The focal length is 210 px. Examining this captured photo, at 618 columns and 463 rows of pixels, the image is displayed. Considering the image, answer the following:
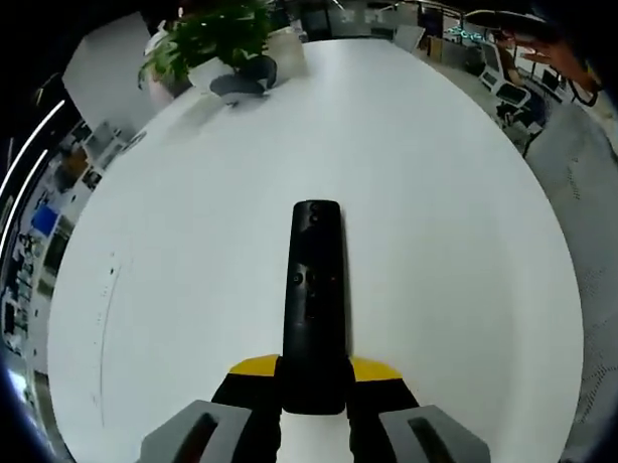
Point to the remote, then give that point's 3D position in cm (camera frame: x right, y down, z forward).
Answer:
(314, 294), at (0.3, 3.7, 12.2)

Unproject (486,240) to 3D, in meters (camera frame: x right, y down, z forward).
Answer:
(0.156, 0.003, 0.139)

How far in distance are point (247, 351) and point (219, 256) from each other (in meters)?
0.09

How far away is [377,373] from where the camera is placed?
0.08m

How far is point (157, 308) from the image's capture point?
166mm

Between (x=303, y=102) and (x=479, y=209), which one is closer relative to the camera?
(x=479, y=209)

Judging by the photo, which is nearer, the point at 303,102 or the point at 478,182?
the point at 478,182

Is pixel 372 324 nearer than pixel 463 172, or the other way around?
pixel 372 324

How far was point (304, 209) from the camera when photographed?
0.15 m

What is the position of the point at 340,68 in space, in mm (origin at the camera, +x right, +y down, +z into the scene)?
(76, -422, 426)

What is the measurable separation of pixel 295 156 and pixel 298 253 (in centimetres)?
14.0

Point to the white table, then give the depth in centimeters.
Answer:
(185,244), 20.0 centimeters

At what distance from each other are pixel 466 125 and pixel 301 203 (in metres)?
0.30

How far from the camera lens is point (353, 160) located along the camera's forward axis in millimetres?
214

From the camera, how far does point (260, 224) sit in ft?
0.63

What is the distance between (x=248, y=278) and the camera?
165 millimetres

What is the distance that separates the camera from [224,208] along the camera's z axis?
0.700 feet

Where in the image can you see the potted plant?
(209,37)

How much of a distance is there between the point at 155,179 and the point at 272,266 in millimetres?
307

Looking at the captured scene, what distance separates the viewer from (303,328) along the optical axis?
0.11 m
